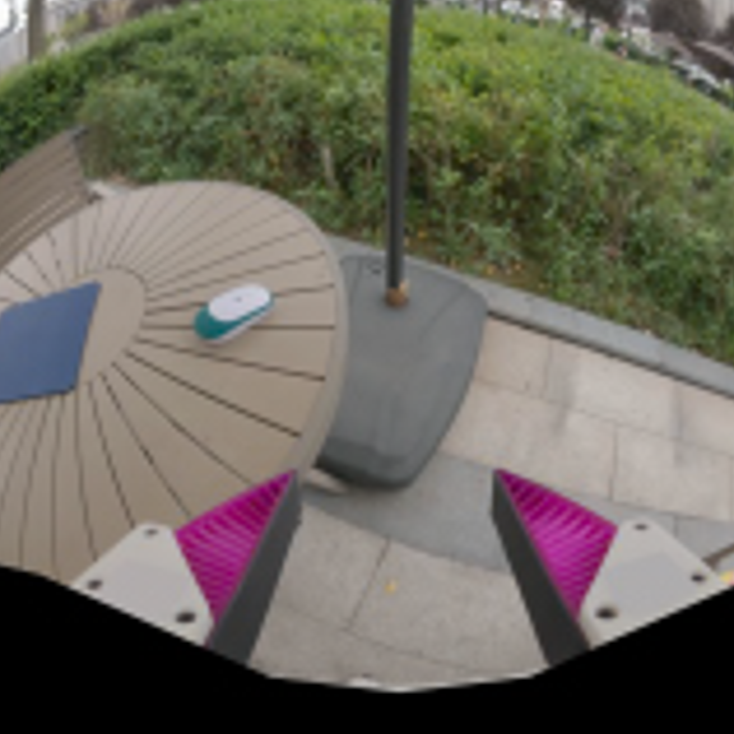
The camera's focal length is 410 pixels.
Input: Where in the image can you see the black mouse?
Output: This image doesn't seem to have a black mouse in it.
Input: Which is closest to the camera between the mouse and pixel (601, 564)?
Output: Between the mouse and pixel (601, 564), the one that comes first in depth is pixel (601, 564).
